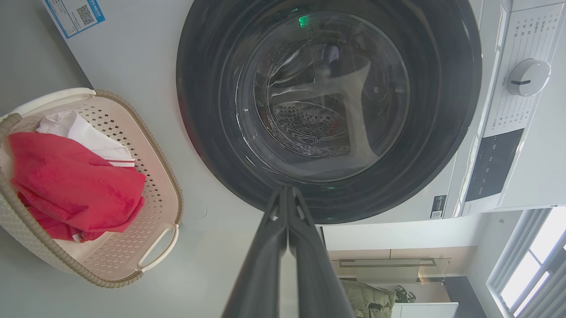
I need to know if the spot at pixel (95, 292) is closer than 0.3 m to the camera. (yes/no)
No
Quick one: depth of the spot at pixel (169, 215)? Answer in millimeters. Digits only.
394
